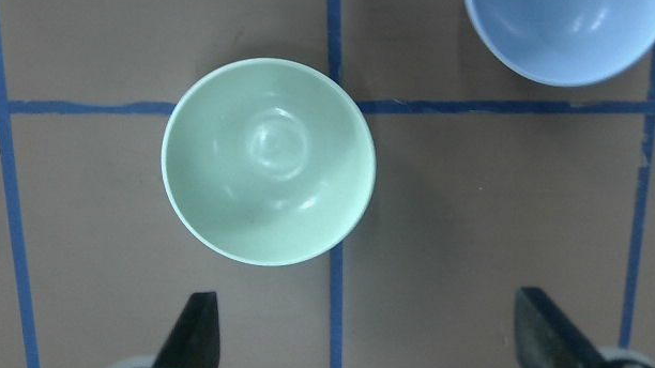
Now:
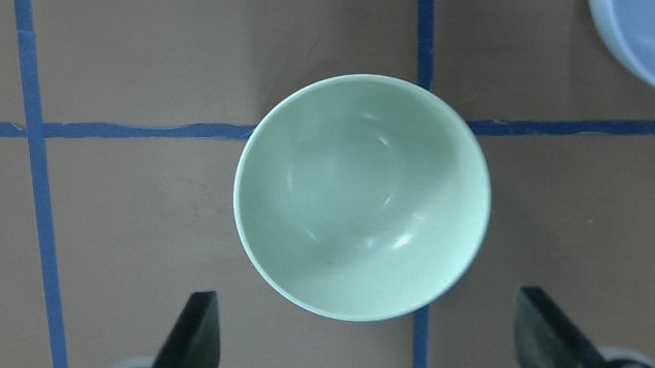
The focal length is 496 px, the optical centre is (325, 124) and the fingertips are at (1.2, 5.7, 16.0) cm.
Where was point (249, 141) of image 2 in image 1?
[173, 115]
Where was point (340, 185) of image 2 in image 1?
[260, 156]
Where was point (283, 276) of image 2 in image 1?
[208, 231]
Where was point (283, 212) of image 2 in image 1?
[210, 178]
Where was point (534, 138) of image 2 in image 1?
[430, 116]
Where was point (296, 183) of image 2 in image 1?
[221, 153]
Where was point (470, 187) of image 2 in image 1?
[363, 157]
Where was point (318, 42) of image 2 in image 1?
[241, 31]
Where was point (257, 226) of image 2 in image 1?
[185, 189]
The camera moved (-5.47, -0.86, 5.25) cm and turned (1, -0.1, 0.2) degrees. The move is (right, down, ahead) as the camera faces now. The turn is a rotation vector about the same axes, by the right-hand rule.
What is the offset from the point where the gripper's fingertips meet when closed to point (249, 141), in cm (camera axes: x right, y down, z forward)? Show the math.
In image 1: (173, 115)
Lens distortion: small
Without the rotation = (173, 115) rotated by (-1, 0.1, -0.2) degrees = (174, 124)
Disparity in x = 174 − 249 = -75 px
Pixels from centre = 174 − 325 = -151 px
Depth = (focal length × move right − pixels from centre × move ahead) ÷ disparity = (496 × (-5.47) − (-151) × 5.25) ÷ (-75) = (-2713.12 − (-792.75)) ÷ (-75) = -1920.37 ÷ (-75) = 25.6 cm
Right of the camera = (x − centre x) × depth ÷ focal length = (249 − 325) × 25.6 ÷ 496 = -3.9 cm
Down from the camera = (y − centre y) × depth ÷ focal length = (141 − 124) × 25.6 ÷ 496 = 0.9 cm
From the fingertips = (right, down, depth) − fingertips = (-3.9, 0.9, 25.6) − (1.2, 5.7, 16.0) = (-5.1, -4.8, 9.6) cm
Between the fingers? no
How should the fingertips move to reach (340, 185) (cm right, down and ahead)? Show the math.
In image 1: (260, 156)
Lens distortion: small
Without the rotation = (260, 156) rotated by (-1, 0.1, -0.2) degrees = (261, 165)
Disparity in x = 261 − 340 = -79 px
Pixels from centre = 261 − 325 = -64 px
Depth = (focal length × move right − pixels from centre × move ahead) ÷ disparity = (496 × (-5.47) − (-64) × 5.25) ÷ (-79) = (-2713.12 − (-336)) ÷ (-79) = -2377.12 ÷ (-79) = 30.1 cm
Right of the camera = (x − centre x) × depth ÷ focal length = (340 − 325) × 30.1 ÷ 496 = 0.9 cm
Down from the camera = (y − centre y) × depth ÷ focal length = (185 − 124) × 30.1 ÷ 496 = 3.7 cm
From the fingertips = (right, down, depth) − fingertips = (0.9, 3.7, 30.1) − (1.2, 5.7, 16.0) = (-0.3, -2.0, 14.1) cm
Between the fingers? no
